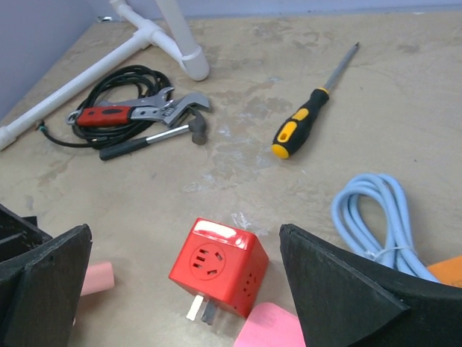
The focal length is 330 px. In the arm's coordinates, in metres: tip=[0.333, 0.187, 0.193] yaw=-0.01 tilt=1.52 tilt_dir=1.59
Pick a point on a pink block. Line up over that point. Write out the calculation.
Pink block: pixel (272, 330)
Where the gripper would land: (263, 322)
Offset right in the picture ≈ 0.006 m
Offset up in the picture ≈ -0.006 m
Picture right, in the arm's axes = (cos(yaw), sin(yaw)) = (cos(-0.01), sin(-0.01)) = (1.000, -0.010)
Picture up, in the arm's axes = (-sin(yaw), cos(yaw)) = (0.010, 1.000)
Move = offset right × picture right + offset up × picture up = 0.006 × (1.000, -0.010) + (-0.006) × (0.010, 1.000) = (0.006, -0.006) m
Target = tip + move = (0.333, 0.187) + (0.006, -0.006) = (0.339, 0.181) m
Length of the move = √(0.006² + (-0.006)²) = 0.008 m
Lined up before moving (within 0.02 m)? 0.008 < 0.02, so yes
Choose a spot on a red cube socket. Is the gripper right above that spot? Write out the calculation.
Red cube socket: pixel (219, 268)
Where the gripper would land: (263, 322)
Offset right in the picture ≈ -0.020 m
Offset up in the picture ≈ 0.032 m
Picture right, in the arm's axes = (cos(yaw), sin(yaw)) = (cos(-0.01), sin(-0.01)) = (1.000, -0.010)
Picture up, in the arm's axes = (-sin(yaw), cos(yaw)) = (0.010, 1.000)
Move = offset right × picture right + offset up × picture up = -0.020 × (1.000, -0.010) + 0.032 × (0.010, 1.000) = (-0.020, 0.032) m
Target = tip + move = (0.333, 0.187) + (-0.020, 0.032) = (0.313, 0.219) m
Length of the move = √((-0.020)² + 0.032²) = 0.038 m
Lined up (within 0.02 m)? 0.038 ≥ 0.02, so no
